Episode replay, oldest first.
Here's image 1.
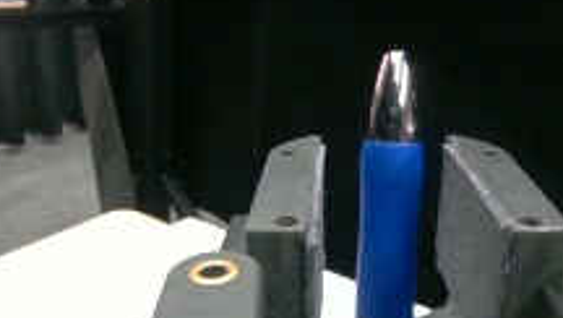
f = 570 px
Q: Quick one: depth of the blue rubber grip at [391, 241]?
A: 0.113 m
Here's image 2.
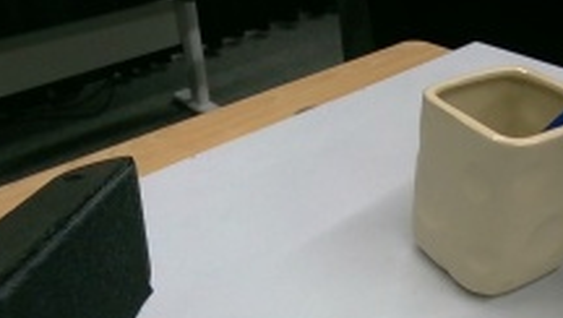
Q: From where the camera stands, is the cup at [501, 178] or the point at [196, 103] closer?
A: the cup at [501, 178]
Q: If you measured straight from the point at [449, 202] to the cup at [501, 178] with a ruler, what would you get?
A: 0.042 m
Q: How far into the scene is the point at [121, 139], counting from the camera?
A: 1.939 m
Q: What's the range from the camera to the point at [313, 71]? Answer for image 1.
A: 1.084 m
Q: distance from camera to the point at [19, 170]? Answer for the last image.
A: 1.812 m
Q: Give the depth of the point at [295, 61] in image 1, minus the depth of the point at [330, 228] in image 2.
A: 0.719 m
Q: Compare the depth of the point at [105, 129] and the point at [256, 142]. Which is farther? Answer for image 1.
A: the point at [105, 129]
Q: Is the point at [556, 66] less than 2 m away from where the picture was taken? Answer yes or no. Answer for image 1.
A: yes
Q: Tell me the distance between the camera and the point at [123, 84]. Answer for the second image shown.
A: 2.347 m
